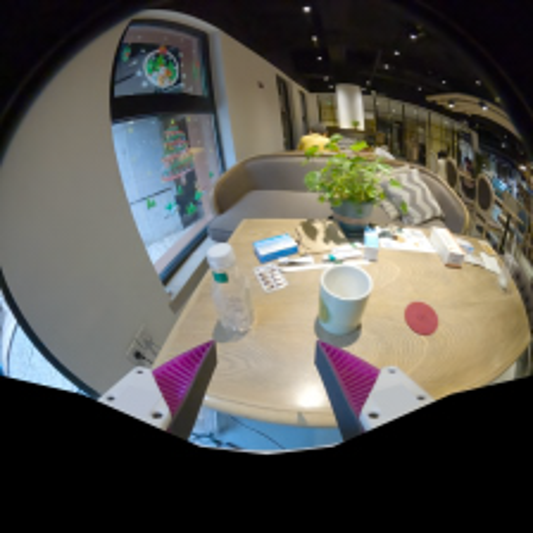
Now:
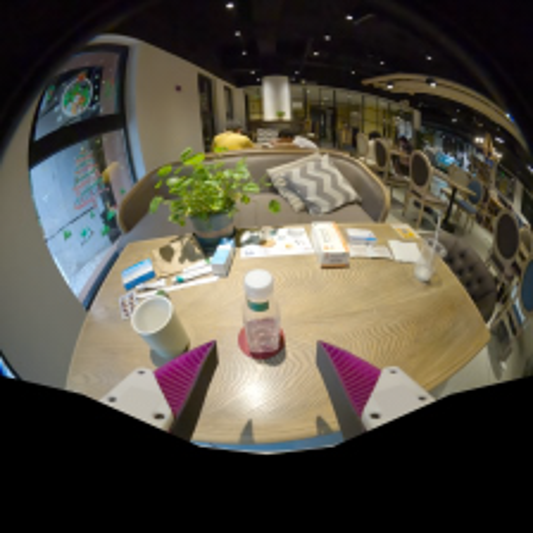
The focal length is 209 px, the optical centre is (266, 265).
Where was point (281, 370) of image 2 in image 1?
[440, 344]
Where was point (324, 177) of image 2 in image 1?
[416, 189]
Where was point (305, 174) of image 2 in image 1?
[400, 185]
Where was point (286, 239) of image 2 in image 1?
[412, 238]
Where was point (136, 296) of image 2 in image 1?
[279, 269]
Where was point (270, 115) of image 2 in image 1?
[345, 123]
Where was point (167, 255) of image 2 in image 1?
[311, 234]
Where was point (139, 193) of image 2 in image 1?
[234, 178]
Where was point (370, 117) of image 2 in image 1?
[435, 135]
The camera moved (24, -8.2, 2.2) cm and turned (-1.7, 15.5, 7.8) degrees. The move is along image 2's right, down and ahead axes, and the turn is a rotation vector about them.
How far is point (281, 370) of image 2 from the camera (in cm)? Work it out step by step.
In image 1: (440, 344)
Lens distortion: too large to triangulate
Estimated depth ≈ 33.0 cm
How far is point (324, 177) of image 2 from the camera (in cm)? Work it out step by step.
In image 1: (416, 189)
Lens distortion: too large to triangulate
Estimated depth ≈ 125.4 cm
